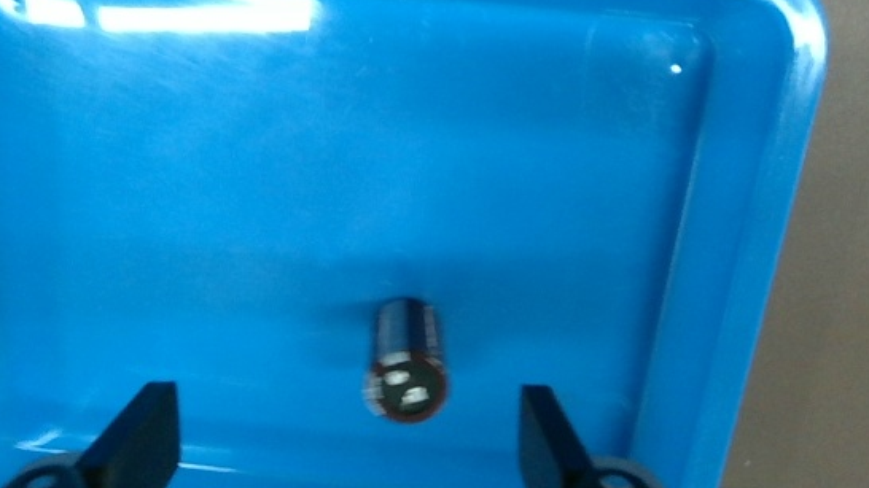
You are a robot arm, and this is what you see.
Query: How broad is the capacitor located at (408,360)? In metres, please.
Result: 0.026 m
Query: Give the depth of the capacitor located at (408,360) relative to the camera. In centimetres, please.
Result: 21.9 cm
